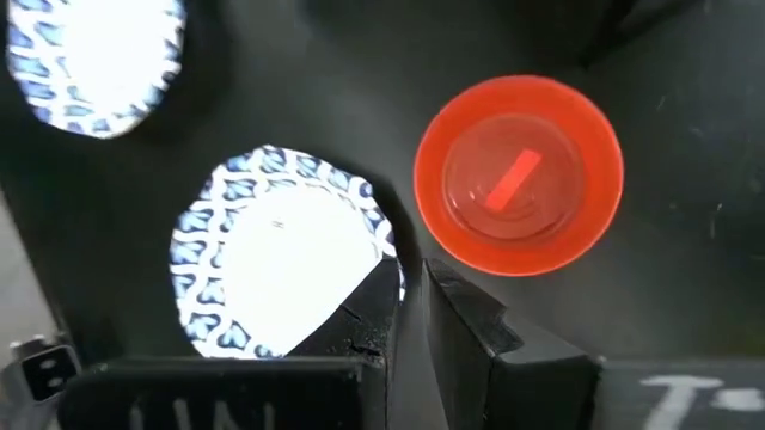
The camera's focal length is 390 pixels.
Query: How far should the jaws open to grab the red bowl?
a) 11.9 centimetres
b) 22.8 centimetres
Result: a)
